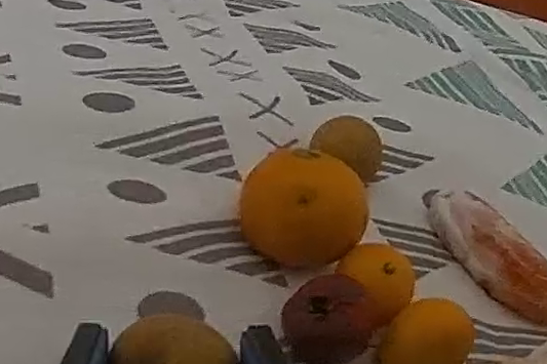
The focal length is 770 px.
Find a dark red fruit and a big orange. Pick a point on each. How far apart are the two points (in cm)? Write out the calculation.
Dark red fruit: pixel (326, 313), depth: about 19.2 cm
Big orange: pixel (303, 206), depth: about 21.4 cm
Offset across the image: about 2.7 cm
Depth offset = 21.4 - 19.2 = 2.2 cm
Straight-line distance = sqrt(offset across the image^2 + depth offset^2) = sqrt(2.7^2 + 2.2^2) = 3.5 cm
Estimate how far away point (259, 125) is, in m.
0.286
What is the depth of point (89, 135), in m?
0.255
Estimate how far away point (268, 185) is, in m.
0.220
